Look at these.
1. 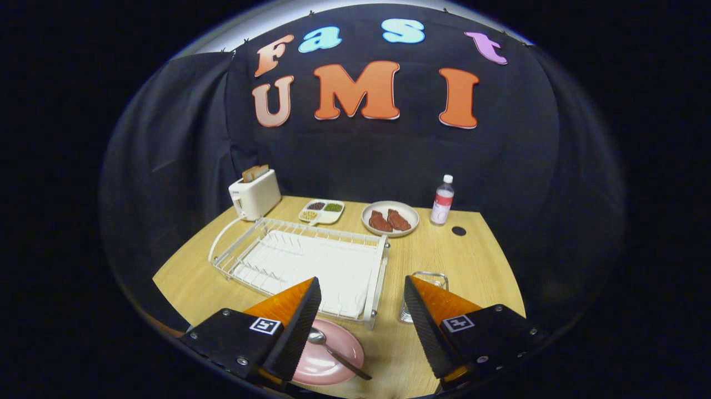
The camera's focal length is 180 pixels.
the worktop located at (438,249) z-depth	47.4 centimeters
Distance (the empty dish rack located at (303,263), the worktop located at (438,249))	37.3 centimeters
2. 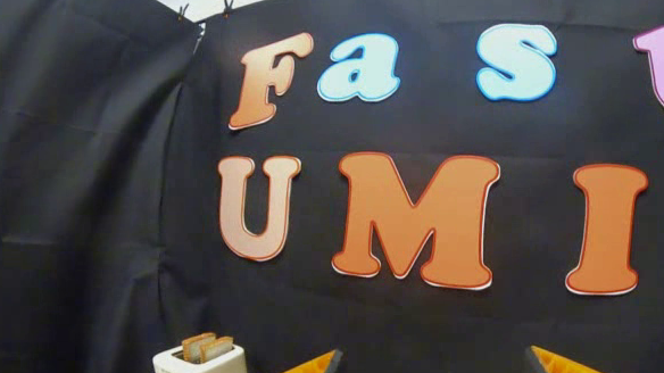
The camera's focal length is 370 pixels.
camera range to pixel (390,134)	81.1 centimeters
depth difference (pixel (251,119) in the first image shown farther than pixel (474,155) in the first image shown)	14.8 centimeters
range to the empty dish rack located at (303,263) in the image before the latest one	42.9 centimeters
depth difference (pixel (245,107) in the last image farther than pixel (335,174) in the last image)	19.3 centimeters
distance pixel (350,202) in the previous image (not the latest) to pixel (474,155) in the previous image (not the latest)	54.5 centimeters
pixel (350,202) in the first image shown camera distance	74.0 centimeters
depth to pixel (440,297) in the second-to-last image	10.0 centimeters
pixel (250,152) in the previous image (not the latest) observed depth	84.2 centimeters
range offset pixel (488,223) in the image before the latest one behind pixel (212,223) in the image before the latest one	10.9 centimeters
